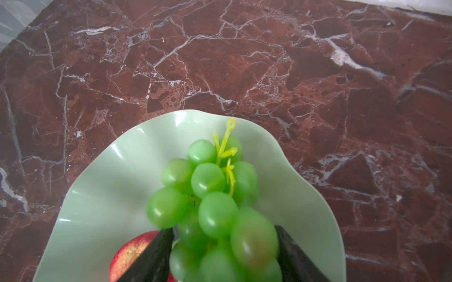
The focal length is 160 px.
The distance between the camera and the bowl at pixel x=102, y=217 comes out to 0.16 m.
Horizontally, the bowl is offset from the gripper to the left.
